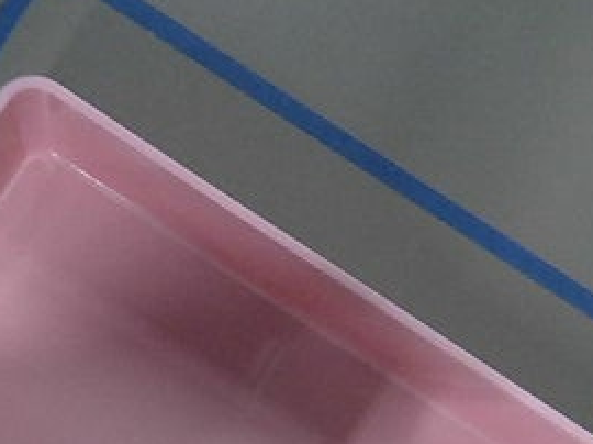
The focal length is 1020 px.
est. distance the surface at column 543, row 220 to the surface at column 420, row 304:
70 mm.
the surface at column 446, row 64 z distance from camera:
491 mm.
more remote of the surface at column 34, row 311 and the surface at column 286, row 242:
The surface at column 34, row 311.
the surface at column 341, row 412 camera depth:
465 mm.
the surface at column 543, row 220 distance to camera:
498 mm.
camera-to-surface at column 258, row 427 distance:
456 mm.
